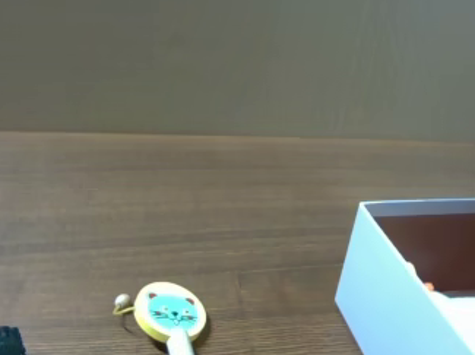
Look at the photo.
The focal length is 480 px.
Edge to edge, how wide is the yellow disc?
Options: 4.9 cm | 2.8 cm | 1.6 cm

4.9 cm

